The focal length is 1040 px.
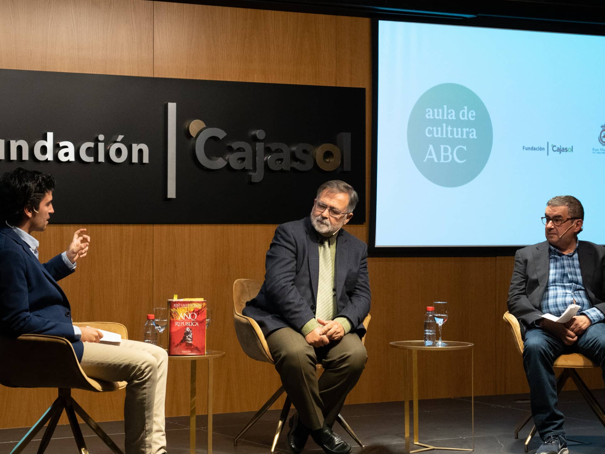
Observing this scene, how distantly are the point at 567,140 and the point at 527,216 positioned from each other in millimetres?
634

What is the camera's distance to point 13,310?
4.17 metres

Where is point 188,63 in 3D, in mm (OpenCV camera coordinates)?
(-699, -1000, 6349)

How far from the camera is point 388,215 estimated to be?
6823mm

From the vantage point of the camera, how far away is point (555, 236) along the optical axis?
554 centimetres

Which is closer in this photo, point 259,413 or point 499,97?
point 259,413

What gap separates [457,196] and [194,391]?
2.86 metres

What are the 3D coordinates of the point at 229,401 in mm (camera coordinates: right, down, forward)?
(-459, 1094, 6544)

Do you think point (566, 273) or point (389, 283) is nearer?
point (566, 273)

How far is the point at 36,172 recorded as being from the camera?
4.43 m

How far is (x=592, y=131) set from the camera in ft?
24.2

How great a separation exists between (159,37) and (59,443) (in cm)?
244

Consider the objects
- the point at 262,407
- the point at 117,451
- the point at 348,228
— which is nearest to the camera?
the point at 117,451

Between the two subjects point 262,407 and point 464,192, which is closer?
point 262,407

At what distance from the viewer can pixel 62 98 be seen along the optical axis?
5992mm

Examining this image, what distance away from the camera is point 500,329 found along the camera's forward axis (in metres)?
7.23

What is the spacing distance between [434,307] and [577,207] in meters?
0.97

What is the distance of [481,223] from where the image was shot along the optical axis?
23.2 ft

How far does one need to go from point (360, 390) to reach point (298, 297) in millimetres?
1835

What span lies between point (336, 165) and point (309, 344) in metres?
1.80

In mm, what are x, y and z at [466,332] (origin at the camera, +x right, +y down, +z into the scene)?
(1126, 728, 7122)

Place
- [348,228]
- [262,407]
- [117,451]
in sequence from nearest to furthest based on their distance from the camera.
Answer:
[117,451], [262,407], [348,228]

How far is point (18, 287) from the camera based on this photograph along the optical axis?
13.7ft
